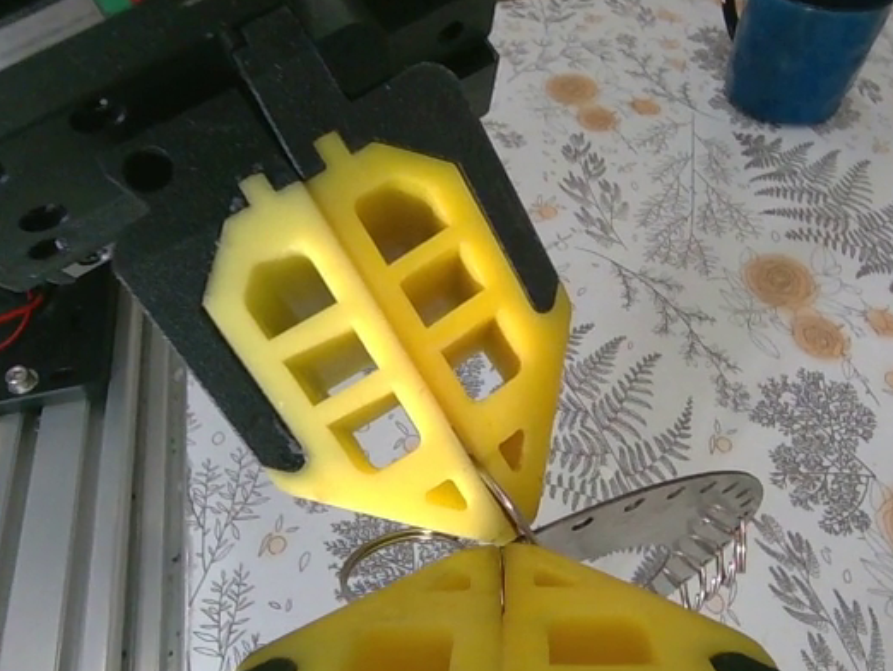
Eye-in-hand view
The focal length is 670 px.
Question: Given the gripper's current pointing direction, how far ahead of the fingertips is the blue mug, in meters?
Answer: 0.367

Question: To have my jaws aim straight at the blue mug, which way in my camera view: up or down?
Answer: up

Question: Whether the blue mug is to the gripper's right.
Answer: yep

